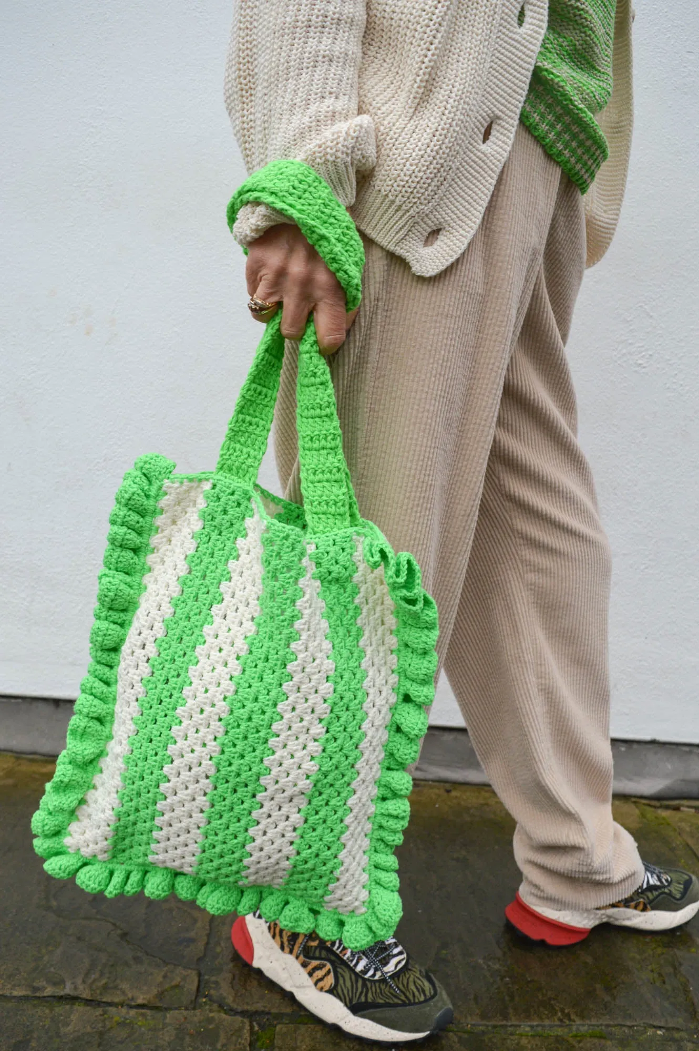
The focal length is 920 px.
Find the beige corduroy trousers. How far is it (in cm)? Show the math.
Position in the image: (496, 511)
Edge pixels: (517, 132), (569, 905)
Span in the image = √((569 − 517)² + (905 − 132)²) = 775 px
Physical span ≈ 72.8 cm
Depth = focal length × physical span / span in the image = 920 × 72.8 / 775 = 86.4 cm
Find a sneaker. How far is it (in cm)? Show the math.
Position in the image: (348, 981)
Edge pixels: (232, 935), (449, 1021)
Span in the image = √((449 − 232)² + (1021 − 935)²) = 233 px
Physical span ≈ 23.1 cm
Depth = focal length × physical span / span in the image = 920 × 23.1 / 233 = 91.2 cm
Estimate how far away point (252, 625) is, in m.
0.693
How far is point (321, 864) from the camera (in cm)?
71.4
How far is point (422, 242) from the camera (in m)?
0.691
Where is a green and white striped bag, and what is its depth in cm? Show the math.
Position in the image: (248, 671)
Edge pixels: (222, 908), (306, 172)
Span in the image = √((306 − 222)² + (908 − 172)²) = 741 px
Physical span ≈ 56.6 cm
Depth = focal length × physical span / span in the image = 920 × 56.6 / 741 = 70.3 cm
